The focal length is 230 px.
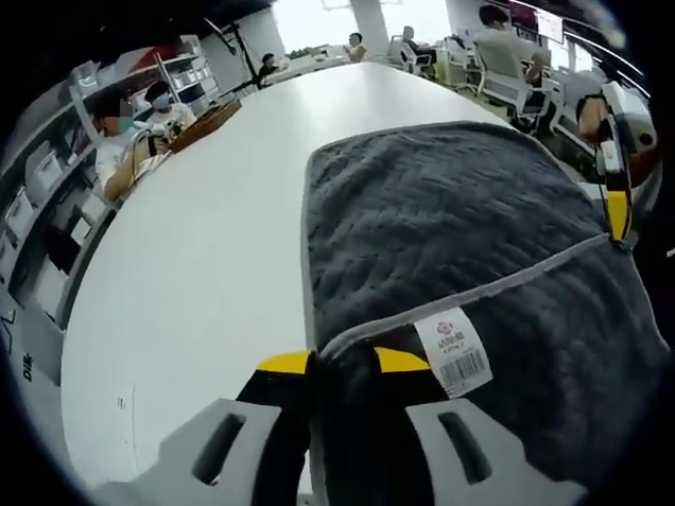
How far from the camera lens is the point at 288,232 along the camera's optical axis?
20.5 centimetres

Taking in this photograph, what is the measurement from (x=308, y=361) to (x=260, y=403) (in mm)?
38

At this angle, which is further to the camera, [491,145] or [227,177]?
[227,177]

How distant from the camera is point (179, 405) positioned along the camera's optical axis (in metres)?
0.121

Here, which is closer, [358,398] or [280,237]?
[358,398]

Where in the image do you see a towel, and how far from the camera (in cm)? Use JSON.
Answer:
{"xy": [443, 231], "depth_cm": 15.9}

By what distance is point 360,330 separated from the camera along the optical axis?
0.128 metres

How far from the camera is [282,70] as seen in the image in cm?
221.1

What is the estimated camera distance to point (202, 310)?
0.176 meters

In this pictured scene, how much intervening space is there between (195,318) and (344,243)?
153 millimetres

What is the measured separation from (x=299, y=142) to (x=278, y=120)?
210mm

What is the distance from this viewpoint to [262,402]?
6.4 cm

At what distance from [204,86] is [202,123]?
11.838ft

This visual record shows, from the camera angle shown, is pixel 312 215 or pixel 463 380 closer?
pixel 463 380

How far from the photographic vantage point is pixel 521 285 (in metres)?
0.112

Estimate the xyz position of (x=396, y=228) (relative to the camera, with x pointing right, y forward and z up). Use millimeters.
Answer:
(46, 171, 19)

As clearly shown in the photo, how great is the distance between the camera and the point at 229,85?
118.87 inches

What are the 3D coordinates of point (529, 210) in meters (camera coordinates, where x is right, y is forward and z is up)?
(0.176, 0.147, 0.039)
